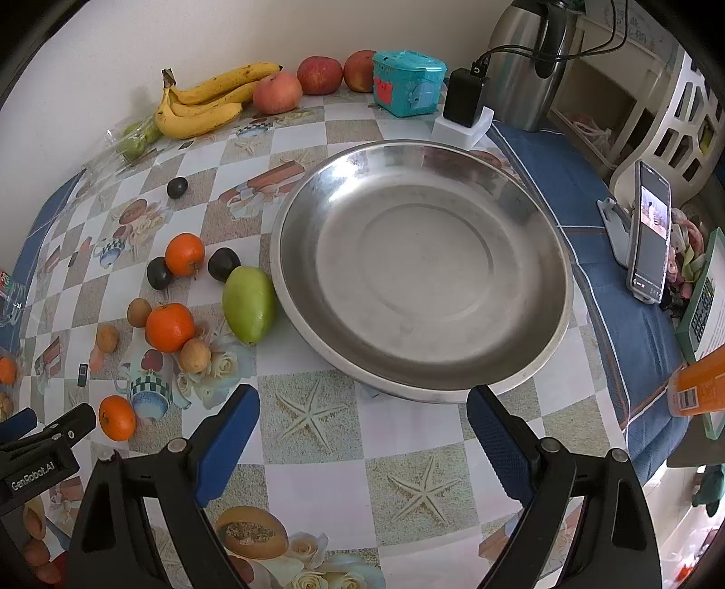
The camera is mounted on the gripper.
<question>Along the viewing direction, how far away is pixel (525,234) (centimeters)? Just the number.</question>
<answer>21.1</answer>
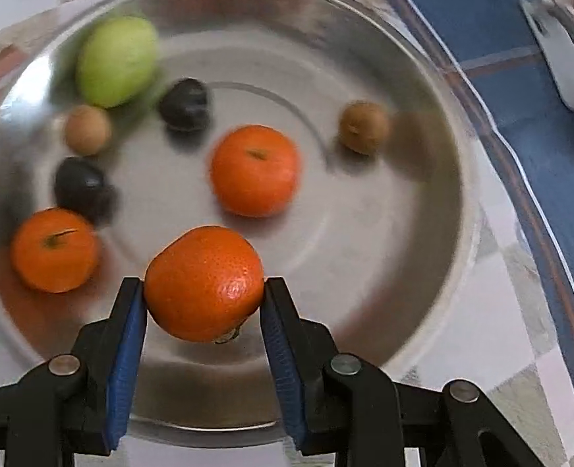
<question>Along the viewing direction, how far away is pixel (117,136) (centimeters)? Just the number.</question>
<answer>19.1</answer>
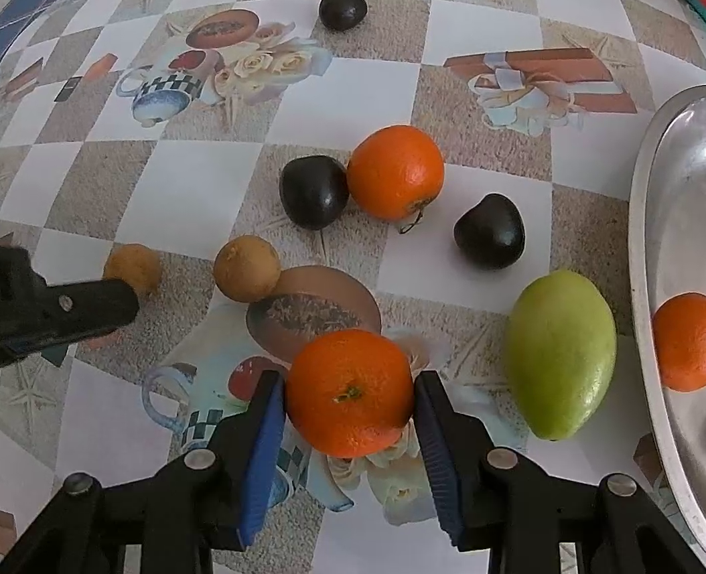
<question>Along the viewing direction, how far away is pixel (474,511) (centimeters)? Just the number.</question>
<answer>6.9</answer>
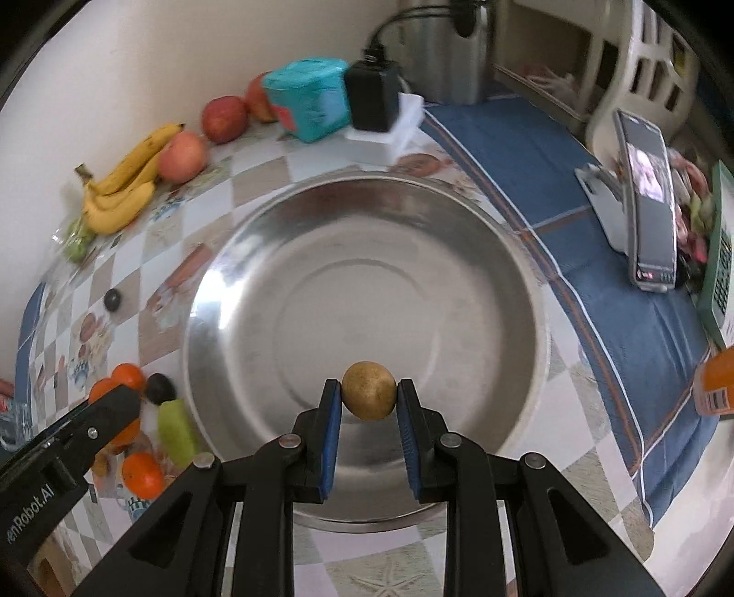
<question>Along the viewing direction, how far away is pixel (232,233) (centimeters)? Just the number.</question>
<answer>19.1</answer>
